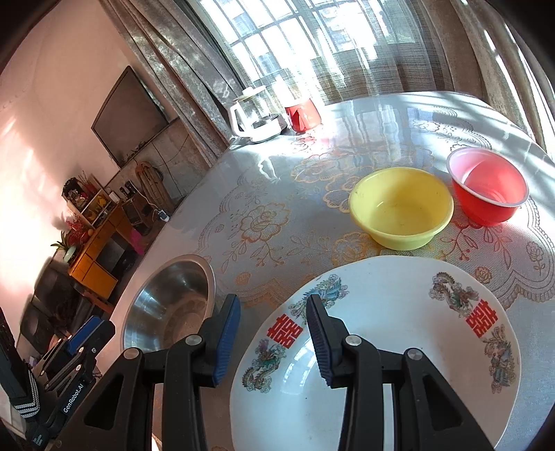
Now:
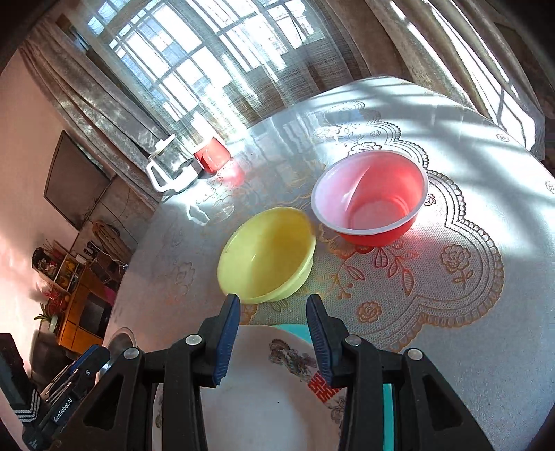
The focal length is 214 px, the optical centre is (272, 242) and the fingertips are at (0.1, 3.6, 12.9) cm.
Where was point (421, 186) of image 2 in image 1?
[523, 190]
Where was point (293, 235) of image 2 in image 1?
[415, 197]
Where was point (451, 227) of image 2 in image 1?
[531, 229]
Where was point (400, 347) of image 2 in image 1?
[505, 308]
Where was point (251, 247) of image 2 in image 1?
[376, 196]
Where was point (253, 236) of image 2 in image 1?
[379, 187]
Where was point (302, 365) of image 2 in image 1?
[465, 298]
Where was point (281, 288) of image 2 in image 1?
[420, 235]
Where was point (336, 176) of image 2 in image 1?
[462, 158]
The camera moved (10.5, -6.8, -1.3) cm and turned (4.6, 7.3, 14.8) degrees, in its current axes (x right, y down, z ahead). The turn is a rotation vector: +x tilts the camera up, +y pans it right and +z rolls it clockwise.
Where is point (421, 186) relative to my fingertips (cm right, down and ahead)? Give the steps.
In image 1: (523, 190)
Lens distortion: too large to triangulate
Depth ~ 14.5 cm
Right of the camera ~ 12.7 cm
Down from the camera ~ -4.8 cm
From the fingertips = (right, down, depth) - fingertips = (12.7, -4.8, 14.5) - (0.1, 3.6, 12.9) = (12.6, -8.4, 1.6) cm
If I closed now, would that point be between the fingertips? no
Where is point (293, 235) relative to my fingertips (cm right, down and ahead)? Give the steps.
In image 1: (415, 197)
Lens distortion: too large to triangulate
Depth ~ 23.7 cm
Right of the camera = (x - centre x) * depth / focal length = (293 - 272) * 23.7 / 214 = 2.3 cm
Down from the camera = (y - centre y) * depth / focal length = (235 - 242) * 23.7 / 214 = -0.8 cm
From the fingertips = (right, down, depth) - fingertips = (2.3, -0.8, 23.7) - (0.1, 3.6, 12.9) = (2.2, -4.4, 10.8) cm
If I closed now, would that point be between the fingertips? no
